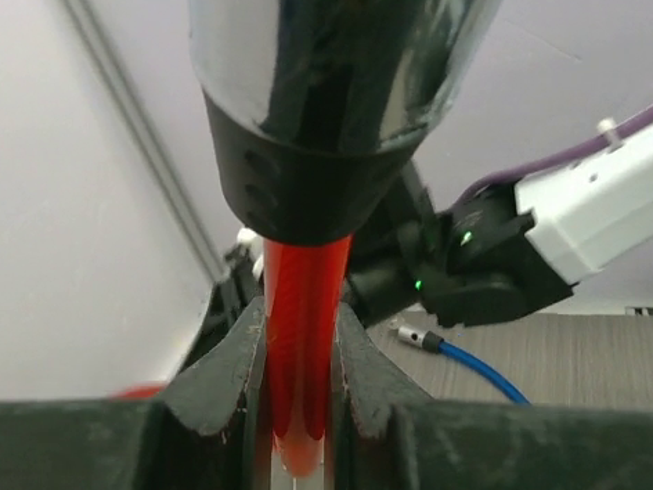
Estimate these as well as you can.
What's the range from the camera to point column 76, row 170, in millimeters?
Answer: 722 mm
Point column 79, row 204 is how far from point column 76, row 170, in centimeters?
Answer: 4.5 cm
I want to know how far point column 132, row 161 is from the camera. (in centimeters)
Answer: 81.6 cm
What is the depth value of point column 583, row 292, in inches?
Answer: 30.3 in
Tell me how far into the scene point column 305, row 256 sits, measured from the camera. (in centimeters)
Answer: 8.0 cm
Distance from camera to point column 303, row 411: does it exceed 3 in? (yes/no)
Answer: yes
